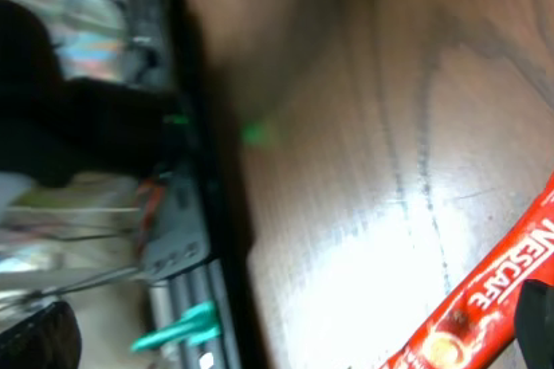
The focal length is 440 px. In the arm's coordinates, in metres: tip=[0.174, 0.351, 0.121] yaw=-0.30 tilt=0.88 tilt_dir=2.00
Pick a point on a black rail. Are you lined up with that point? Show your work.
Black rail: pixel (219, 199)
Going straight down, the gripper lands at: (468, 291)
Error right in the picture: about -0.162 m
Error up in the picture: about 0.053 m
Picture right, in the arm's axes = (cos(yaw), sin(yaw)) = (cos(-0.30), sin(-0.30)) = (0.955, -0.296)
Picture up, in the arm's axes = (-sin(yaw), cos(yaw)) = (0.296, 0.955)
Move = error right * picture right + error up * picture up = -0.162 * (0.955, -0.296) + 0.053 * (0.296, 0.955) = (-0.139, 0.099) m
Target = tip + move = (0.174, 0.351) + (-0.139, 0.099) = (0.035, 0.450) m
Distance to move = sqrt((-0.139)^2 + 0.099^2) = 0.171 m
Lined up (within 0.02 m)? 0.171 >= 0.02, so no
